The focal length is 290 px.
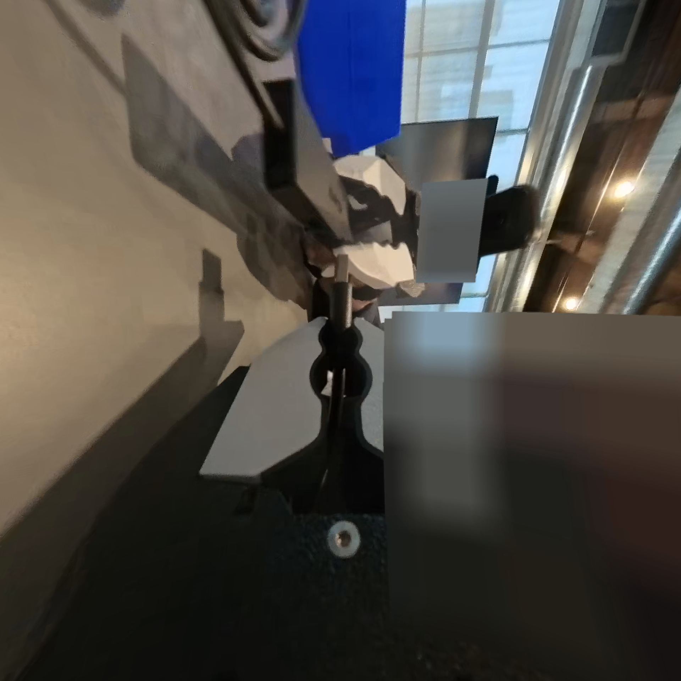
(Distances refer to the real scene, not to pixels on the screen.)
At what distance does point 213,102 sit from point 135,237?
0.079 m

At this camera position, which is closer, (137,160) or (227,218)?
(137,160)

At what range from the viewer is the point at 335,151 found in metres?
0.334

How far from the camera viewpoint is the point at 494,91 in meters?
3.243

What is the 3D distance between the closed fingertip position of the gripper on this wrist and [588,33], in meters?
3.873

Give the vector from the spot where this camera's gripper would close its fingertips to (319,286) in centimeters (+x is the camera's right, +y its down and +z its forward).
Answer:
(-2.5, -5.2, 17.7)

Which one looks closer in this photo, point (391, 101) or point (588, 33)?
point (391, 101)

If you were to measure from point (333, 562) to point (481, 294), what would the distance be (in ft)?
17.343

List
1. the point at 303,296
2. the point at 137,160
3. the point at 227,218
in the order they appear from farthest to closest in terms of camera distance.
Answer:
the point at 303,296, the point at 227,218, the point at 137,160

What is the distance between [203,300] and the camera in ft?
0.329

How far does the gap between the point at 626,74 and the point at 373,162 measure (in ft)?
13.543

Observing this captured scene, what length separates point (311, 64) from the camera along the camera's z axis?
11.37 inches

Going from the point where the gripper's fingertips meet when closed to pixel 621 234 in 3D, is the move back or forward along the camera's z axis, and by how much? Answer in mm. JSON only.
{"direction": "forward", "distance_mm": 2030}

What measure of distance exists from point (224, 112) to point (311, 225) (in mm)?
59

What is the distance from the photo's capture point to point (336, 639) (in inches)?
1.55

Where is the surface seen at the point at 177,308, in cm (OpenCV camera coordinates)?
(-4.9, -1.0, 8.6)

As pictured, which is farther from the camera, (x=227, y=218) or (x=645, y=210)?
(x=645, y=210)

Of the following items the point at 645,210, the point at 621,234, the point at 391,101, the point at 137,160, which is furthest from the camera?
the point at 621,234

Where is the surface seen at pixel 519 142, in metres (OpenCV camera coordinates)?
(2.204, -2.431, 3.512)

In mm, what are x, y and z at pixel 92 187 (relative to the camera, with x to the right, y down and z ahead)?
(-52, -32, 60)

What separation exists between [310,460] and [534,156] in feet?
15.226

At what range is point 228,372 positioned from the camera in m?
0.118

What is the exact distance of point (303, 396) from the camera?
0.084 m

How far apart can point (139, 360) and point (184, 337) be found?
0.019 meters

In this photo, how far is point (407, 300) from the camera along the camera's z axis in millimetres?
3326

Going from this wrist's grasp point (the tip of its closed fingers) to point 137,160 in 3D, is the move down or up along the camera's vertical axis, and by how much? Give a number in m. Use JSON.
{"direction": "up", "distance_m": 0.037}

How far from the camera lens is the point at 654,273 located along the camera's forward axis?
2037 mm
